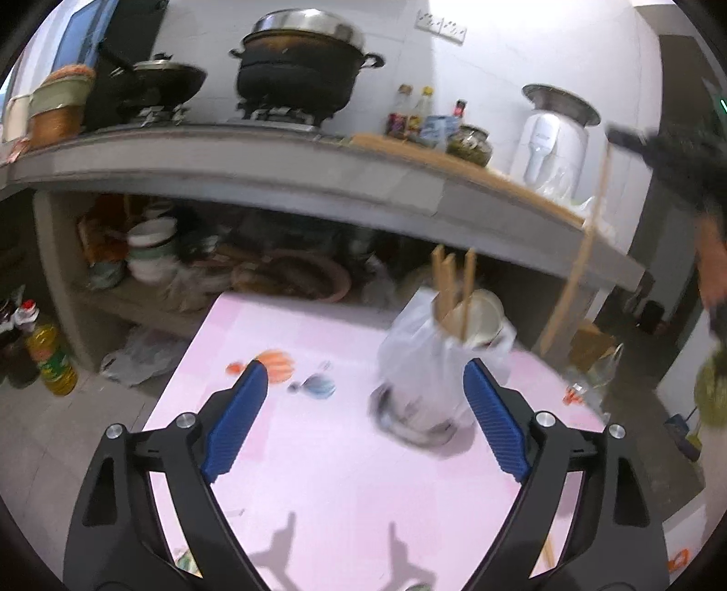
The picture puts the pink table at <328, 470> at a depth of 26.7 cm.
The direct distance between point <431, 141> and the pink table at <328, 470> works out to 71.2 cm.
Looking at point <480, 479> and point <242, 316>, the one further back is point <242, 316>.
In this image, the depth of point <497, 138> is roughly 79.6 cm.
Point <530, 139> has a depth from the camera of 59.8 cm.
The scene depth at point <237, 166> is 32.9 cm.
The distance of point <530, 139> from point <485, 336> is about 66.1 cm.
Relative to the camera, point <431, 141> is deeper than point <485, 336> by 32.6 cm.
